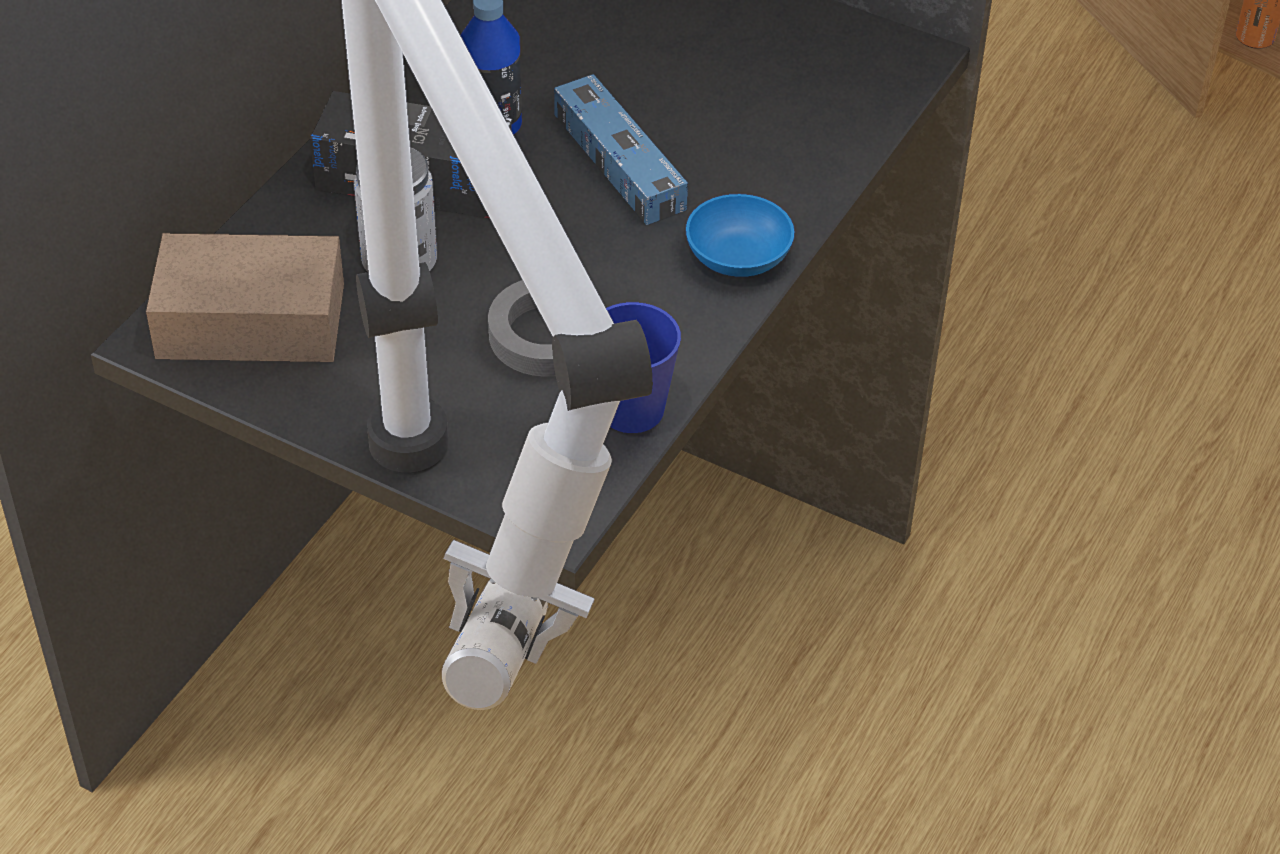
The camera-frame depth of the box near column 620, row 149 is 247 centimetres.
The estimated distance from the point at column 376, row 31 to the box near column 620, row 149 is 63 centimetres.
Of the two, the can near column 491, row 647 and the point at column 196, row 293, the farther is the point at column 196, row 293.
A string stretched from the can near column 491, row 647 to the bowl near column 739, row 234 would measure 77 centimetres.
